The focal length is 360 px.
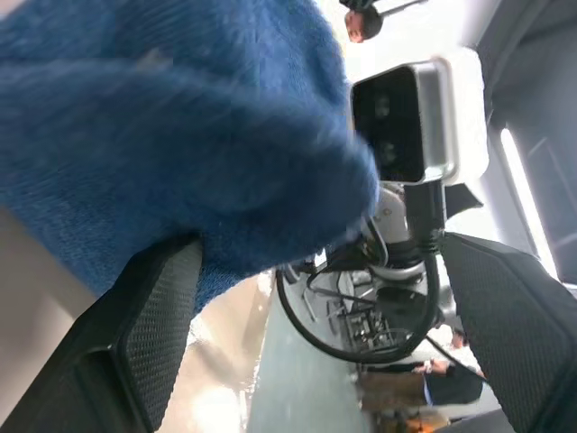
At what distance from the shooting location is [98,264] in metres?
0.090

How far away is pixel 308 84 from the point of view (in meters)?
0.093

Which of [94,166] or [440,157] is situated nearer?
[94,166]

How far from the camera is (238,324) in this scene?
0.599 feet

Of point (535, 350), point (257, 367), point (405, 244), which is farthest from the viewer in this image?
point (405, 244)

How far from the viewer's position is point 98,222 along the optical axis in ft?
0.283

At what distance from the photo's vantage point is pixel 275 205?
90mm

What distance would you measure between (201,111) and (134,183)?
0.027 metres

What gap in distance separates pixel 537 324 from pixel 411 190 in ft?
0.277

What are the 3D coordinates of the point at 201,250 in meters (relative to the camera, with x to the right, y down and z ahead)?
(-0.023, 0.009, 0.096)

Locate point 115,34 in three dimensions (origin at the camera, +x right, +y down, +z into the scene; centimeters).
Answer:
(-3.5, -3.7, 7.1)

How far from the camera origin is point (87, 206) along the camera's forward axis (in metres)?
0.083

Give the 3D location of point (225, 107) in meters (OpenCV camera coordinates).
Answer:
(-0.012, -0.021, 0.068)

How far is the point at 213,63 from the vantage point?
0.229 feet

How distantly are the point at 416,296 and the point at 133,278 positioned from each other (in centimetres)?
28.8

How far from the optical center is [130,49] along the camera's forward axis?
71mm

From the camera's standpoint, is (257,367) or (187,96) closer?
(187,96)

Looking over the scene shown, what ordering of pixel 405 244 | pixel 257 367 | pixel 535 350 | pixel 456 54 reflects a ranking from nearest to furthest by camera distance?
pixel 535 350, pixel 456 54, pixel 257 367, pixel 405 244

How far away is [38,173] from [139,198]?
2.1 centimetres

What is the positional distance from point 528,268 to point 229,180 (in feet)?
0.214

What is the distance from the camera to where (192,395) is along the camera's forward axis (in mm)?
131

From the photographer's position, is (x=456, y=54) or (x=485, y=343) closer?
(x=485, y=343)
